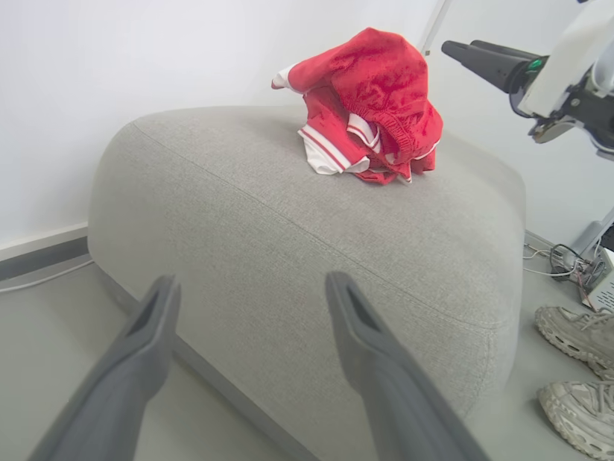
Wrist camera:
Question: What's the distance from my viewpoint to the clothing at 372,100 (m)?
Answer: 0.454

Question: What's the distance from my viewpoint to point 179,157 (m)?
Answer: 0.434

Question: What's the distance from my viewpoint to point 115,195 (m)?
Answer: 0.466

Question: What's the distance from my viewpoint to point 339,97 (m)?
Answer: 0.473

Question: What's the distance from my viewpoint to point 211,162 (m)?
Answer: 0.427

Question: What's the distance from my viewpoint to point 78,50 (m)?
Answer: 0.500

